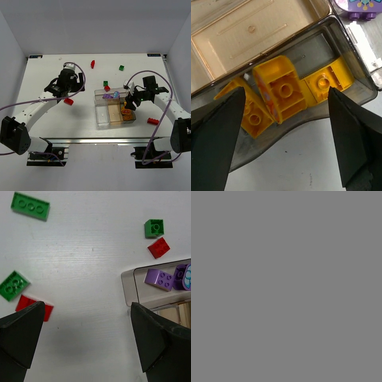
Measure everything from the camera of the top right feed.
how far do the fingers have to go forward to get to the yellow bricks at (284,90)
Something like 3 centimeters.
